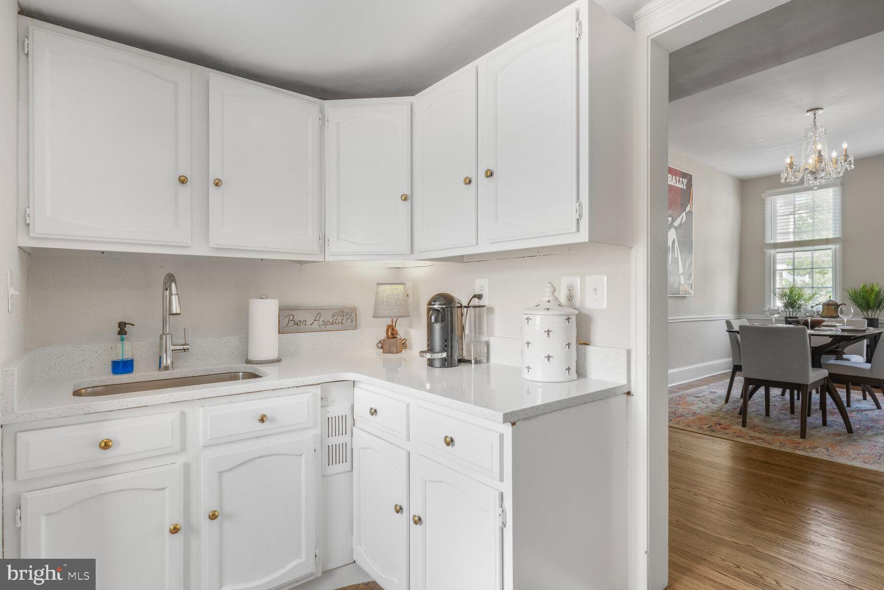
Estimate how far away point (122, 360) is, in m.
1.819
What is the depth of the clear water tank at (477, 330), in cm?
210.0
